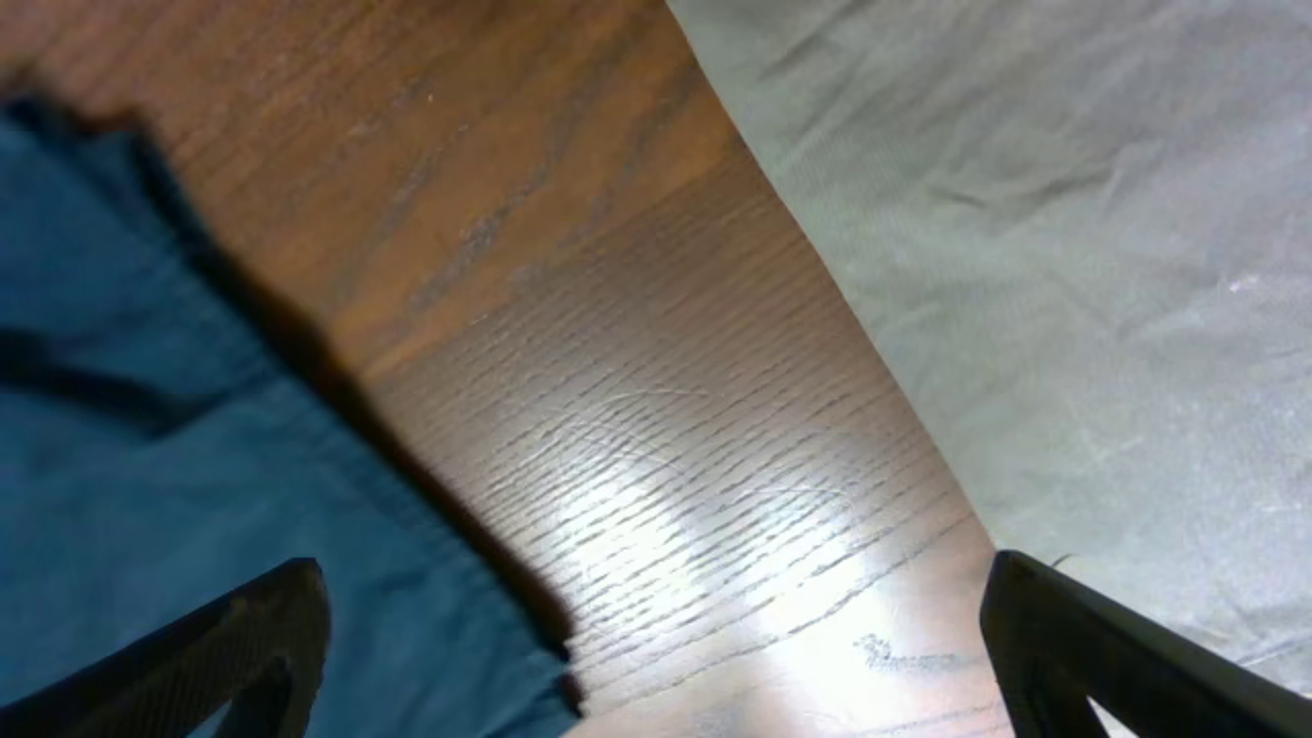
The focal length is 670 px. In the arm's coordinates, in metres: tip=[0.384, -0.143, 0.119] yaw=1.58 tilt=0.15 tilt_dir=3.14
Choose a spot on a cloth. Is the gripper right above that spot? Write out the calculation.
Cloth: at (189, 474)
Spot straight below the gripper: (651, 365)
Gap right in the picture ≈ -0.164 m
Gap up in the picture ≈ -0.043 m
Picture right, in the arm's axes = (cos(yaw), sin(yaw)) = (cos(1.58), sin(1.58)) = (-0.009, 1.000)
Picture up, in the arm's axes = (-sin(yaw), cos(yaw)) = (-1.000, -0.009)
Move = gap right * picture right + gap up * picture up = -0.164 * (-0.009, 1.000) + (-0.043) * (-1.000, -0.009) = (0.044, -0.164) m
Goal = tip + move = (0.384, -0.143) + (0.044, -0.164) = (0.428, -0.307) m
Length of the move = sqrt(0.044^2 + (-0.164)^2) = 0.170 m
Lined up (within 0.02 m)? 0.170 >= 0.02, so no
